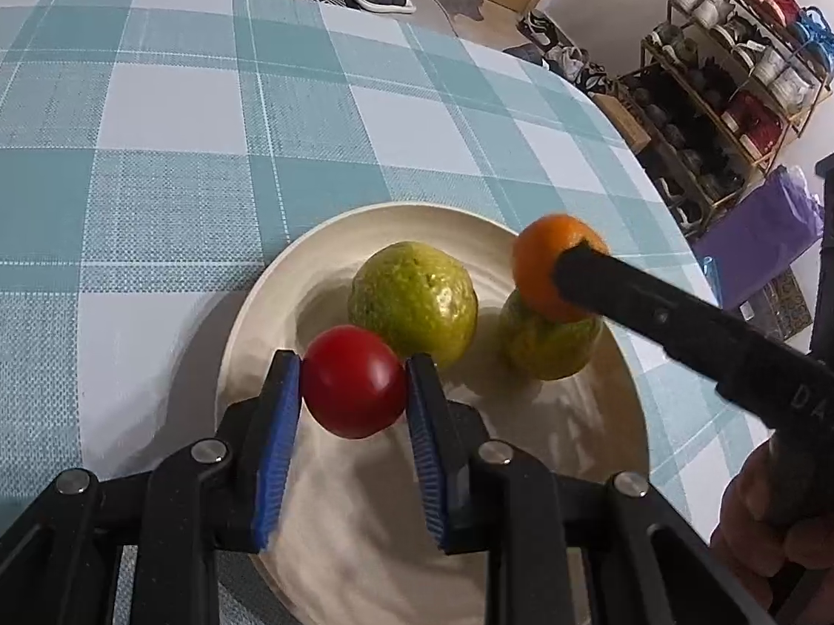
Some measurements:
<question>Determine whether the red tomato at (351, 379) is narrower than 3 inches.</question>
<answer>Yes.</answer>
<question>How far is the red tomato at (351, 379) from the checked cloth at (34, 219)? I need it in inches.</question>
<answer>About 5.7 inches.</answer>
<question>How far back from the lens is the cream plate at (355, 563)? I need it in inches.</question>
<answer>About 5.0 inches.</answer>
